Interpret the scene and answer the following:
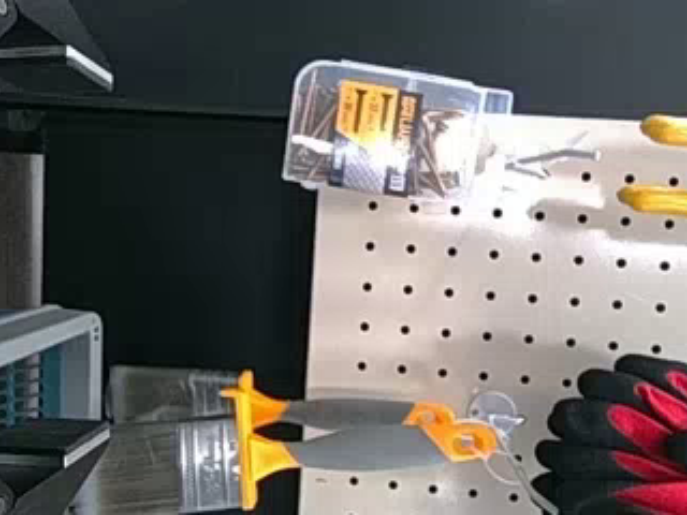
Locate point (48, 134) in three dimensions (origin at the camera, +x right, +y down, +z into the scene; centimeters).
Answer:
(-25.0, -10.5, 38.4)

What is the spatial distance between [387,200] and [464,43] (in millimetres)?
135

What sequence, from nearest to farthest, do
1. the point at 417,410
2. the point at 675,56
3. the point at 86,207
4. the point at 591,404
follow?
the point at 591,404, the point at 417,410, the point at 675,56, the point at 86,207

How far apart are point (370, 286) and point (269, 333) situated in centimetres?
9.5

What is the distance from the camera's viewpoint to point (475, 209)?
0.33 m

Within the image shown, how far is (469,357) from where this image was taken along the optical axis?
33.3 centimetres

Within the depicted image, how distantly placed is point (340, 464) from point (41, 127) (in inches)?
14.48

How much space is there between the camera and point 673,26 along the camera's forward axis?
1.108ft

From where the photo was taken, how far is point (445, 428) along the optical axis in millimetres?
261

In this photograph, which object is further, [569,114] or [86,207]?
[86,207]

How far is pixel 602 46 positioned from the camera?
1.119 feet

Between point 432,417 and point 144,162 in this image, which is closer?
point 432,417

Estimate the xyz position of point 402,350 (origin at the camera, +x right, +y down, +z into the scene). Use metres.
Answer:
(0.042, 0.067, 0.335)

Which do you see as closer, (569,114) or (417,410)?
(417,410)

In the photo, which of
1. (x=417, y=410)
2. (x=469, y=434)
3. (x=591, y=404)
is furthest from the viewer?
(x=417, y=410)

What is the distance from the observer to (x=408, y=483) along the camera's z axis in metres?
0.34

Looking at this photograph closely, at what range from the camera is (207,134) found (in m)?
0.37

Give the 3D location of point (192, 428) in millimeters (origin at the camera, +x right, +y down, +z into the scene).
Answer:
(-84, 95, 255)

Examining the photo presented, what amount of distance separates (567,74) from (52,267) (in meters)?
0.44

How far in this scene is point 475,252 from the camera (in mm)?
329

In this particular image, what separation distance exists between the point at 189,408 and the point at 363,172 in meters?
0.19

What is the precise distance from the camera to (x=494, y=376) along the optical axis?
333mm

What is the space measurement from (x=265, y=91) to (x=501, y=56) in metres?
0.18
